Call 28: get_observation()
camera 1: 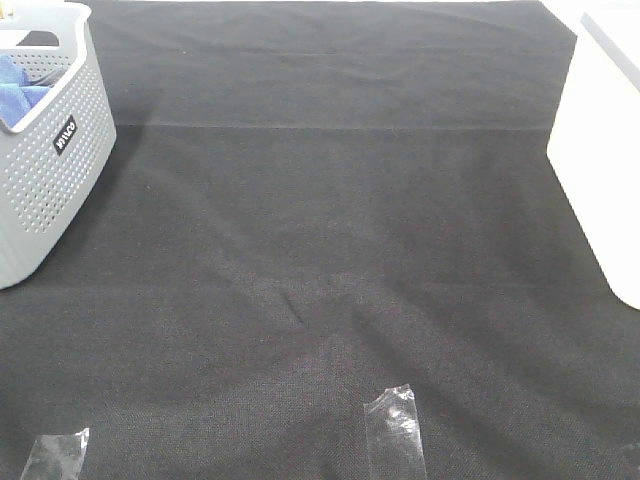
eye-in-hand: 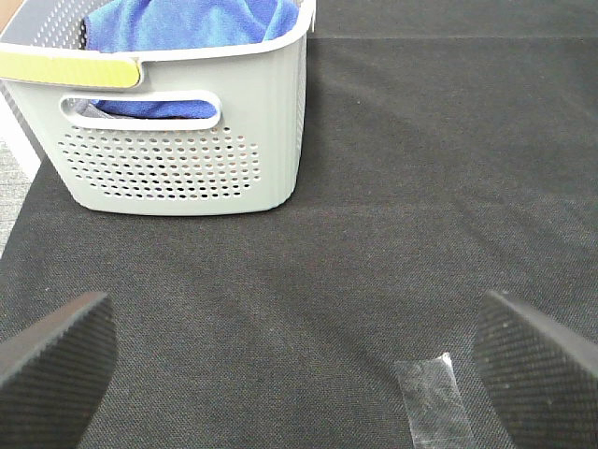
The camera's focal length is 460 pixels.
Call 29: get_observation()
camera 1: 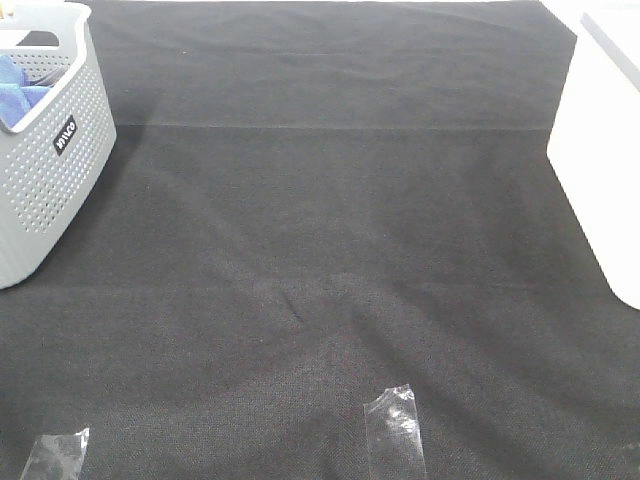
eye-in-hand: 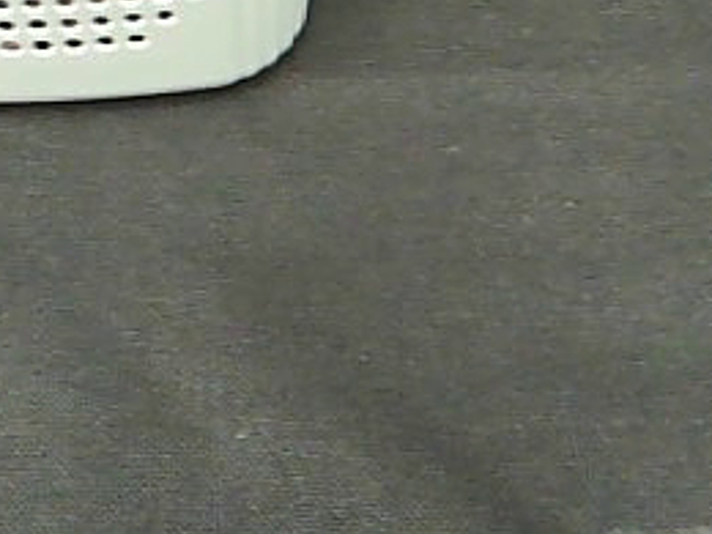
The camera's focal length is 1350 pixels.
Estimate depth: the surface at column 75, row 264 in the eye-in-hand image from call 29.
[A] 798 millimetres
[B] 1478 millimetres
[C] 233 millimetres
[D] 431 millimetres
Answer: [D] 431 millimetres
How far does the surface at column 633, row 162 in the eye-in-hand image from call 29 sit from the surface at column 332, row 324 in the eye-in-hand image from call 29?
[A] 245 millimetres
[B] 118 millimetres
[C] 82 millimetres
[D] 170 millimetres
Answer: [B] 118 millimetres
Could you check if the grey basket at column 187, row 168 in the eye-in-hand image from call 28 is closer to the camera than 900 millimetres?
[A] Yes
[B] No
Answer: [A] Yes
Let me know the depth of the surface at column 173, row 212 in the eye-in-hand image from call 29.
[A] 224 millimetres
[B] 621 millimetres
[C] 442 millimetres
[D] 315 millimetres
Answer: [C] 442 millimetres
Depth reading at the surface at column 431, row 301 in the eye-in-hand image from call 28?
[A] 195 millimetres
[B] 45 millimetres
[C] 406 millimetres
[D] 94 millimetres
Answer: [C] 406 millimetres
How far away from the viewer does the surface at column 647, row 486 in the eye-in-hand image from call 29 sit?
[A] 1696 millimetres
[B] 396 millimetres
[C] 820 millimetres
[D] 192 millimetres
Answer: [B] 396 millimetres
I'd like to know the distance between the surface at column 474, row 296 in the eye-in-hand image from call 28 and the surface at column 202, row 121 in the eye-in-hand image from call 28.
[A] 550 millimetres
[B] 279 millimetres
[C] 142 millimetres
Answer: [B] 279 millimetres
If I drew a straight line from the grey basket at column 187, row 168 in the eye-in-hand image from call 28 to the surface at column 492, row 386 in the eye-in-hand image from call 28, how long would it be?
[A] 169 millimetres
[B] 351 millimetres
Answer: [B] 351 millimetres
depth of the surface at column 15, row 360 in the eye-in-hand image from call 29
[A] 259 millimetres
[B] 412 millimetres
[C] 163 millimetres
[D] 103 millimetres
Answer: [B] 412 millimetres
